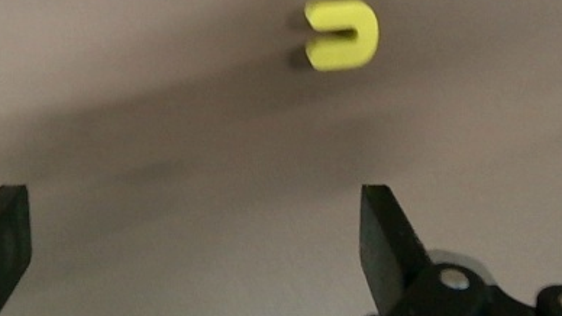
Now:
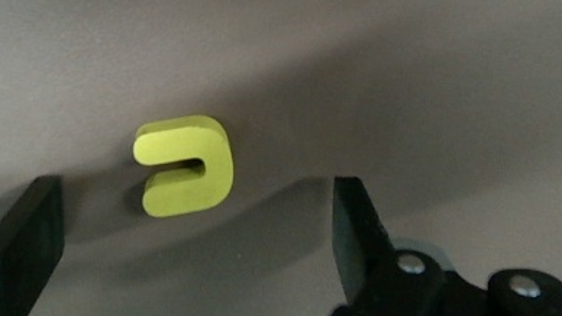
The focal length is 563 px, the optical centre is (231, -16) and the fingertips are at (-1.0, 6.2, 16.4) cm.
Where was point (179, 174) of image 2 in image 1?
[335, 40]
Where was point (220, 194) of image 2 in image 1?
[366, 57]
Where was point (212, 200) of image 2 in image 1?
[359, 62]
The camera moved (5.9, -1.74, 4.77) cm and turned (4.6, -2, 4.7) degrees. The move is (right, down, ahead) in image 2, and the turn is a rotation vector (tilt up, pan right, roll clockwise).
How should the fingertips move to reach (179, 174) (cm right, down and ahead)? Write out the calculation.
Match in image 1: (335, 40)
Lens distortion: small
Corrected for the turn = (335, 40) rotated by (-4.6, 2, -4.7) degrees = (363, 77)
Shift in x = 363 - 179 = 184 px
Pixels from centre = 363 - 231 = 132 px
Depth = (focal length * move right - pixels from centre * move ahead) / shift = (563 * 5.9 - 132 * 4.77) / 184 = (3321.7 - 629.64) / 184 = 2692.06 / 184 = 14.6 cm
Right of the camera = (x - centre x) * depth / focal length = (179 - 231) * 14.6 / 563 = -1.3 cm
Down from the camera = (y - centre y) * depth / focal length = (174 - (-16)) * 14.6 / 563 = 4.9 cm
From the fingertips = (right, down, depth) - fingertips = (-1.3, 4.9, 14.6) - (-1.0, 6.2, 16.4) = (-0.3, -1.3, -1.8) cm
Between the fingers? maybe
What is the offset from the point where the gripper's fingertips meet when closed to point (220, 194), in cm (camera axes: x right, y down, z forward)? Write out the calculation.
Match in image 1: (366, 57)
Lens distortion: small
Corrected for the turn = (366, 57) rotated by (-4.6, 2, -4.7) degrees = (396, 92)
Shift in x = 396 - 220 = 176 px
Pixels from centre = 396 - 231 = 165 px
Depth = (focal length * move right - pixels from centre * move ahead) / shift = (563 * 5.9 - 165 * 4.77) / 176 = (3321.7 - 787.05) / 176 = 2534.65 / 176 = 14.4 cm
Right of the camera = (x - centre x) * depth / focal length = (220 - 231) * 14.4 / 563 = -0.3 cm
Down from the camera = (y - centre y) * depth / focal length = (194 - (-16)) * 14.4 / 563 = 5.4 cm
From the fingertips = (right, down, depth) - fingertips = (-0.3, 5.4, 14.4) - (-1.0, 6.2, 16.4) = (0.7, -0.8, -2.0) cm
Between the fingers? yes
